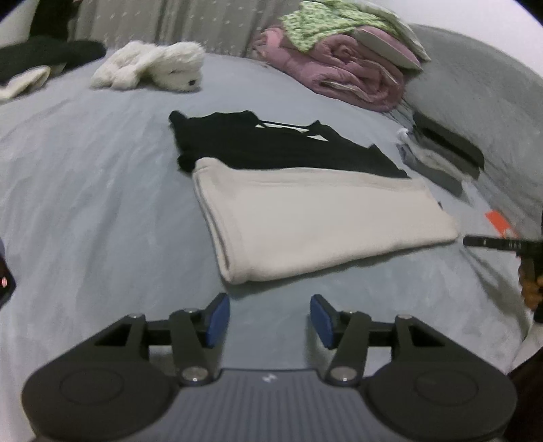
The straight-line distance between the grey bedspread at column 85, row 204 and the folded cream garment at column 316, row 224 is 8.5 in.
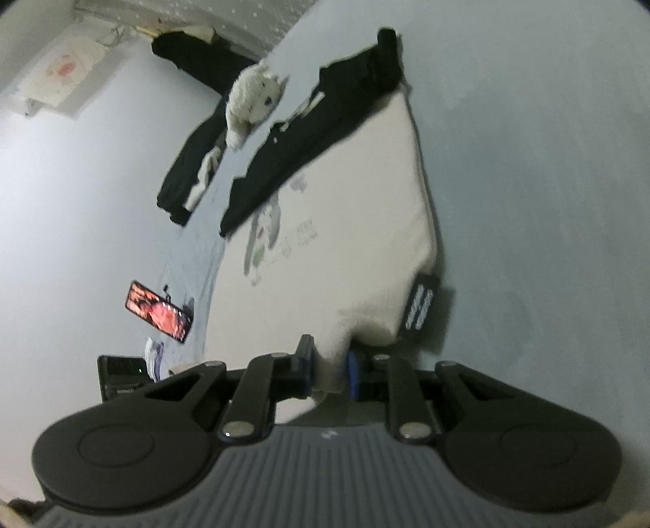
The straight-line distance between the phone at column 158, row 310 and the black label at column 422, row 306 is 22.4 in.
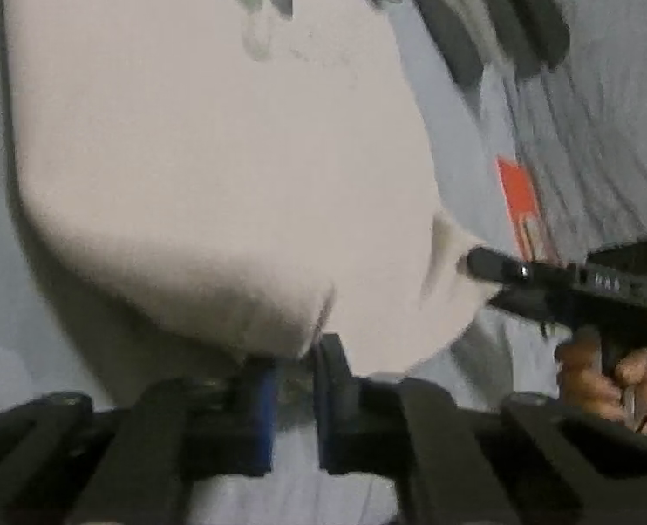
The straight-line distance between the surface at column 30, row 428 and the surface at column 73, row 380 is 2.6 in.
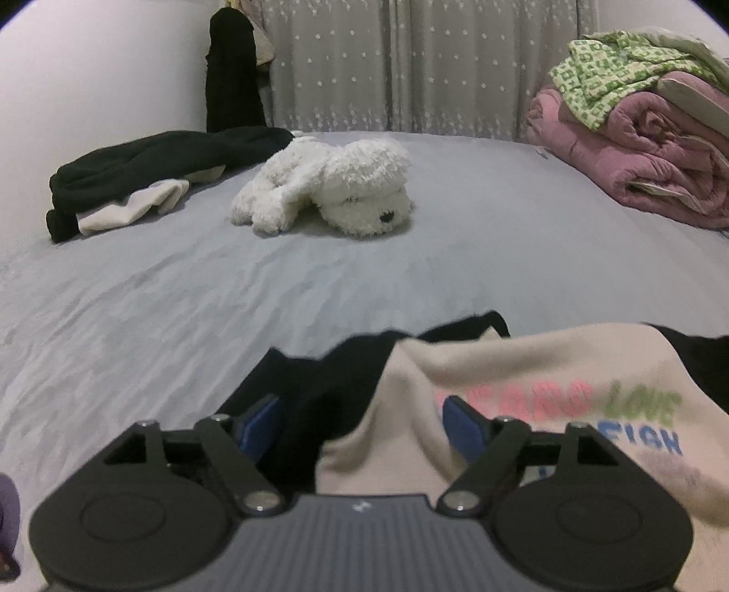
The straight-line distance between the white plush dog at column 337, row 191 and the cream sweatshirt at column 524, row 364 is 11.7 in.
